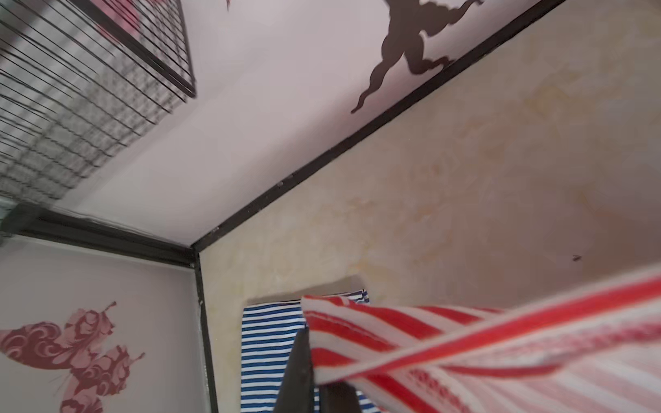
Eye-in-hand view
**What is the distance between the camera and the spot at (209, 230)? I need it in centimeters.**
Estimated at 58.2 cm.

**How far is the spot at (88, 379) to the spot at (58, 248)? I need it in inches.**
Just about 7.1 in.

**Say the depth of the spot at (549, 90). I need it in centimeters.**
The camera is 40.0 cm from the spot at (549, 90).

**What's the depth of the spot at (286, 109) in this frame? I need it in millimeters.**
434 mm.

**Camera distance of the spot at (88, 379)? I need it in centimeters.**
Somewhere near 34.9 cm.

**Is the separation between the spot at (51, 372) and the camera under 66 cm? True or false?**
true

